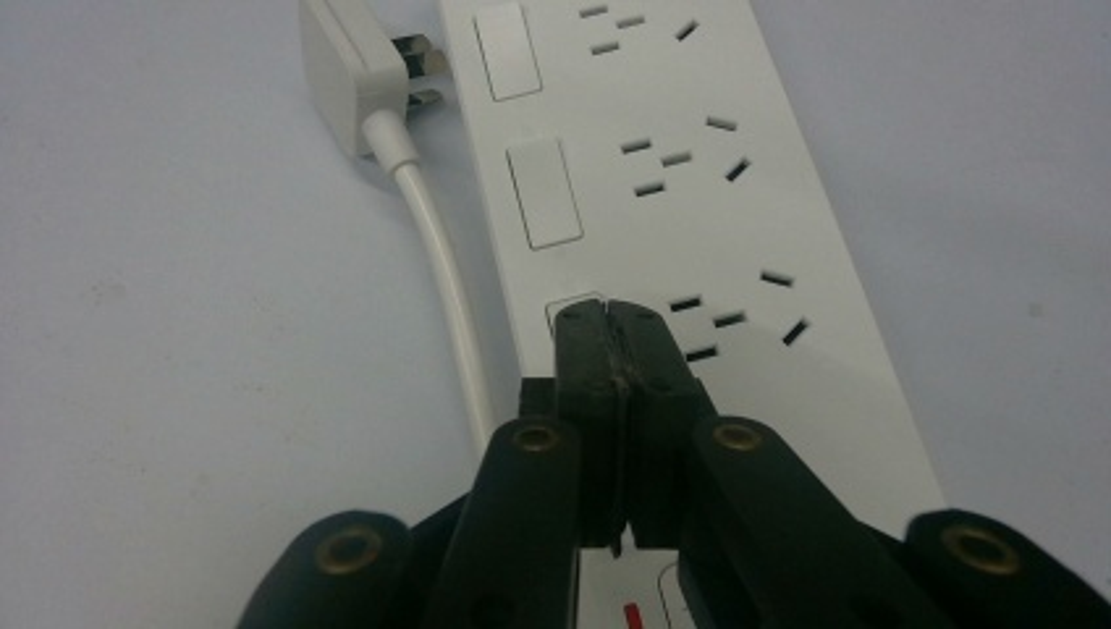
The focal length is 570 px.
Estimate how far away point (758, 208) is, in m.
0.141
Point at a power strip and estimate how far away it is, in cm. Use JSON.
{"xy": [659, 205], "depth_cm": 14.3}
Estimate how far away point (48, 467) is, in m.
0.160
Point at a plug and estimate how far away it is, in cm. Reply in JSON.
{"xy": [365, 64], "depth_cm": 14.7}
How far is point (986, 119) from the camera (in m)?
0.170
